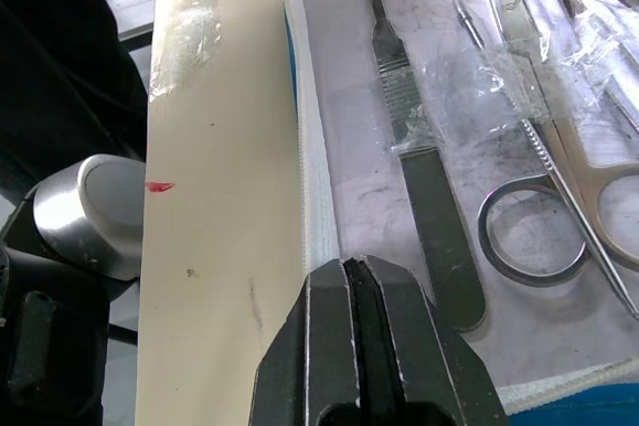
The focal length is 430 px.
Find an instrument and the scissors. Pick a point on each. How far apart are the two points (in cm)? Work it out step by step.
Instrument: pixel (456, 283), depth ≈ 9.7 cm
Scissors: pixel (586, 180), depth ≈ 10.0 cm
Difference across the image ≈ 4.0 cm
Depth difference = 10.0 - 9.7 = 0.3 cm
Straight-line distance = sqrt(difference across the image^2 + depth difference^2) = sqrt(4.0^2 + 0.3^2) = 4.0 cm
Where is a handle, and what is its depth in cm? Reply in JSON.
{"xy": [539, 183], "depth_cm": 10.3}
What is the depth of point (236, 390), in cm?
10.4
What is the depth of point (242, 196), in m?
0.130
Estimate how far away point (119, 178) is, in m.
0.309
